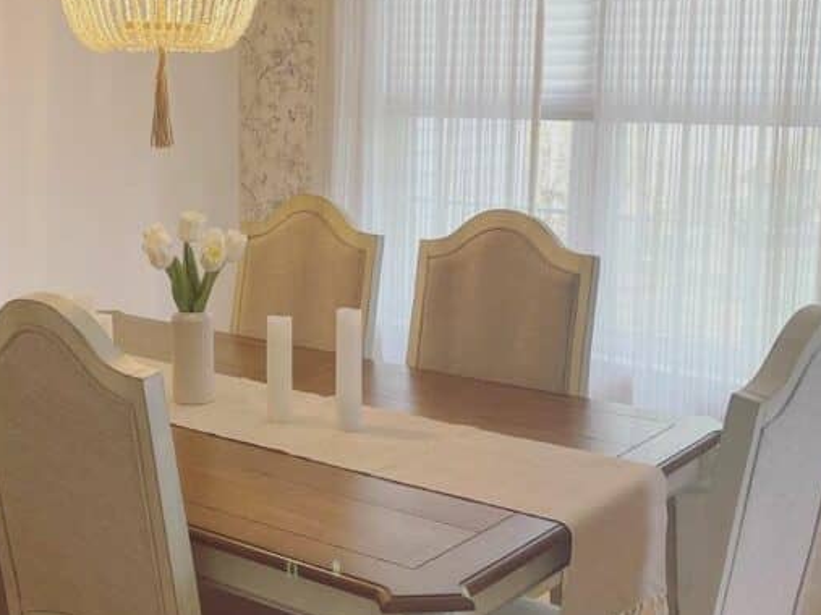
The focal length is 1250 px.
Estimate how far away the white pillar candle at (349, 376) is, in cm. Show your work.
Endpoints: (349, 307), (349, 429)
Actual span ≈ 23.0 cm
Apparent span = 429 - 307 = 122 px
Depth = focal length · actual span / apparent span = 1250 · 23.0 / 122 = 235.7 cm
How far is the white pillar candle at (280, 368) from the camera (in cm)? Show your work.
Endpoints: (279, 315), (279, 421)
Actual span ≈ 20.4 cm
Apparent span = 421 - 315 = 106 px
Depth = focal length · actual span / apparent span = 1250 · 20.4 / 106 = 240.6 cm
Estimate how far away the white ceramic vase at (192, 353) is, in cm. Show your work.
Endpoints: (192, 313), (194, 405)
Actual span ≈ 18.9 cm
Apparent span = √((194 - 192)² + (405 - 313)²) = 92 px
Depth = focal length · actual span / apparent span = 1250 · 18.9 / 92 = 256.8 cm
